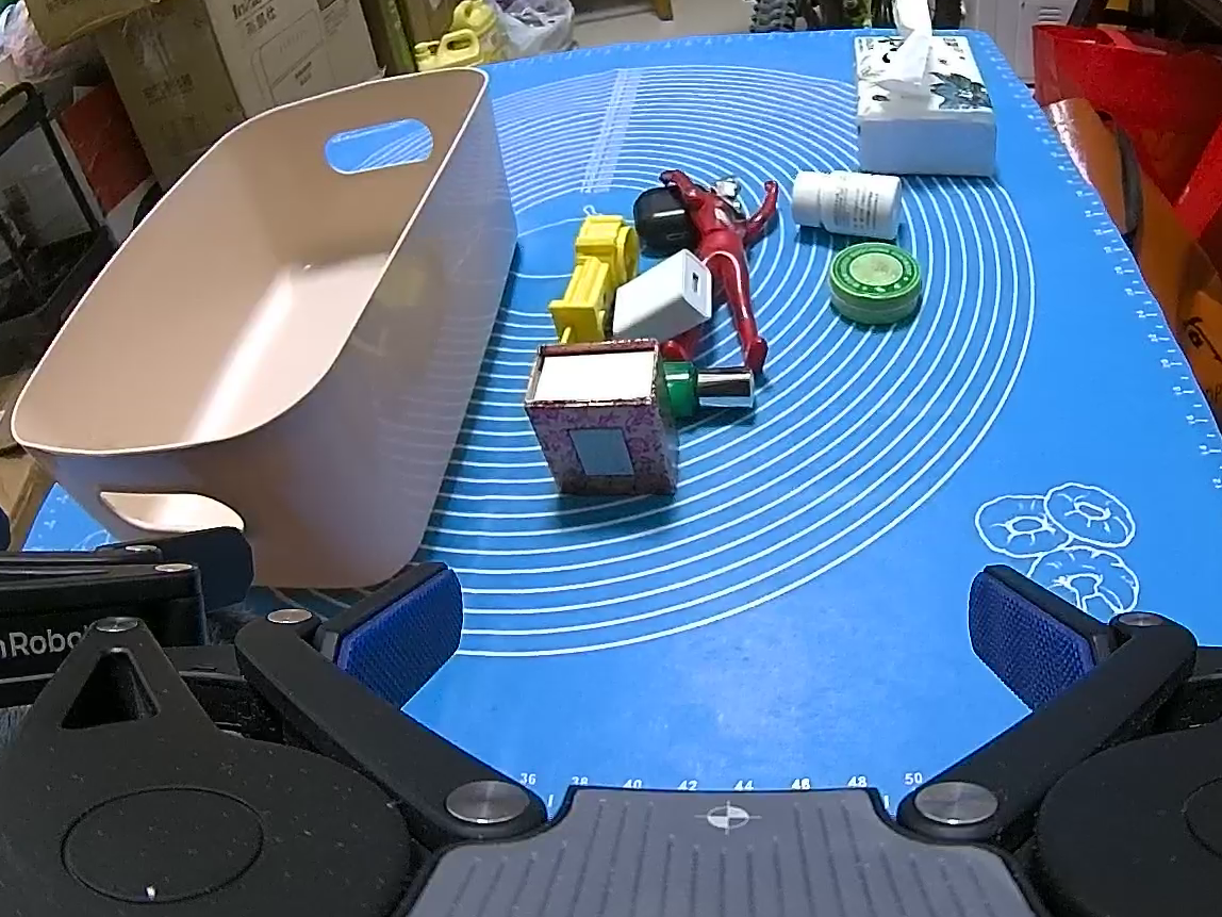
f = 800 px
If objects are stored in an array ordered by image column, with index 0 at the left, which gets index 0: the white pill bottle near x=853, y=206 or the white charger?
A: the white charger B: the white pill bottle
A

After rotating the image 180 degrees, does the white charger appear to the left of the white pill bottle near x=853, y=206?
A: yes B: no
B

